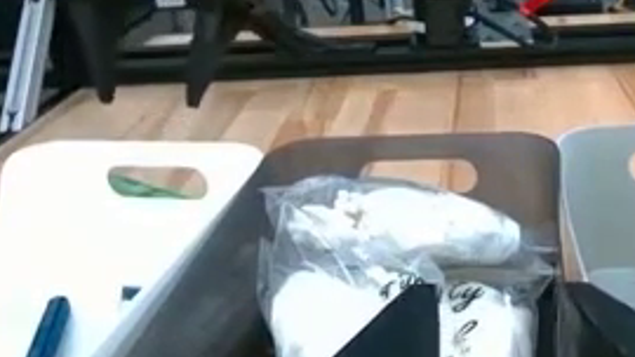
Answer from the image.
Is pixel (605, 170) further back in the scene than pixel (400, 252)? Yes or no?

yes

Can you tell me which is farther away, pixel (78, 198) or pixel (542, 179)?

pixel (78, 198)

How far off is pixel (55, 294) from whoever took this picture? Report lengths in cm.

approximately 42 centimetres

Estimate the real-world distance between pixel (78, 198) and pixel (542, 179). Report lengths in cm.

approximately 24 centimetres

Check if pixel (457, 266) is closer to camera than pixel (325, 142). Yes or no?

yes

